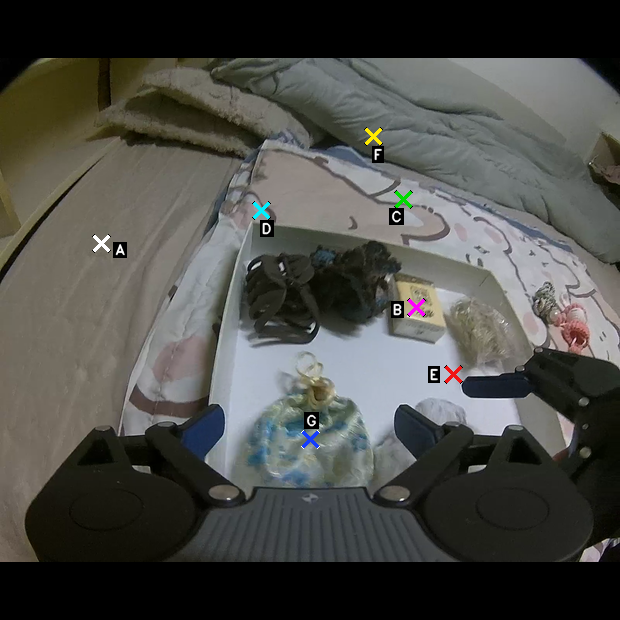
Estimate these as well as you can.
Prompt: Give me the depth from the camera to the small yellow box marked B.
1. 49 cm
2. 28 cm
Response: 2.

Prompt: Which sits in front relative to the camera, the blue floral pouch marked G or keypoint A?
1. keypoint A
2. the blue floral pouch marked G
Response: 2.

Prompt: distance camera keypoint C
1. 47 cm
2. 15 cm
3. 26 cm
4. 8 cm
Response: 1.

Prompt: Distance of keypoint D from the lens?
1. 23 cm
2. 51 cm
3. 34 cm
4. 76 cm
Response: 3.

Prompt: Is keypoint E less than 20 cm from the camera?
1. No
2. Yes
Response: 1.

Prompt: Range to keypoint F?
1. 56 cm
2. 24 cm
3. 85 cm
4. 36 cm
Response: 1.

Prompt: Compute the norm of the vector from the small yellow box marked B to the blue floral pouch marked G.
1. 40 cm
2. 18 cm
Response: 2.

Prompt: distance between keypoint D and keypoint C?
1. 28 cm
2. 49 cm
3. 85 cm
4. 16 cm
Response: 1.

